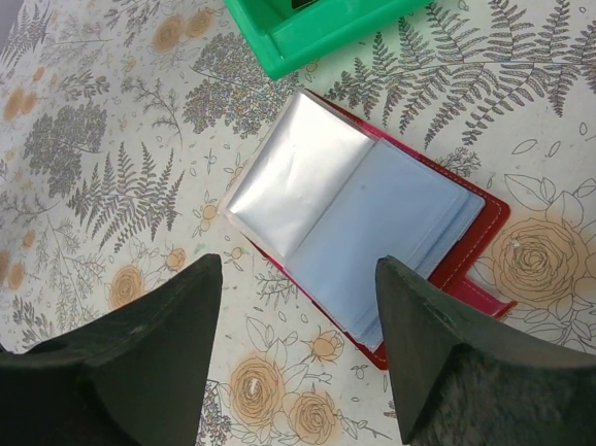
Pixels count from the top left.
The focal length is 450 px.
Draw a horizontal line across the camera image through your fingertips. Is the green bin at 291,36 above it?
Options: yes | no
yes
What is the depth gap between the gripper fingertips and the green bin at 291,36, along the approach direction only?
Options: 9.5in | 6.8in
6.8in
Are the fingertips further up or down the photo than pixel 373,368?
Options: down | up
up
